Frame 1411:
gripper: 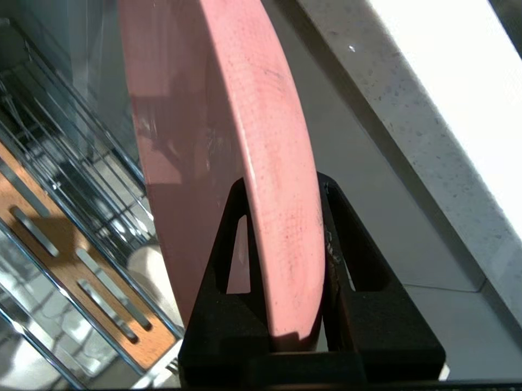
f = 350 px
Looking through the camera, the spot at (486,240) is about 25.6 cm away.
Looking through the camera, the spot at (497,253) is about 25.7 cm away.
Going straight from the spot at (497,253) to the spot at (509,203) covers 4.1 cm.
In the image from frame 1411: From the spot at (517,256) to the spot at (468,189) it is 6.2 cm.
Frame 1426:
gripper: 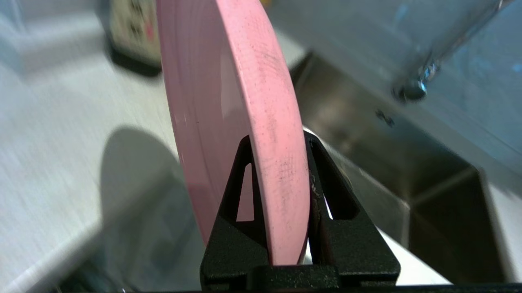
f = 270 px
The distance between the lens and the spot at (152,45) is 32.2 cm.
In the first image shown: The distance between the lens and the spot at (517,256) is 24.9 cm.
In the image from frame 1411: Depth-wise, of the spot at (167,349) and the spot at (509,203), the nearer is the spot at (509,203).
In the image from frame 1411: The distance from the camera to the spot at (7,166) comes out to 32.2 cm.
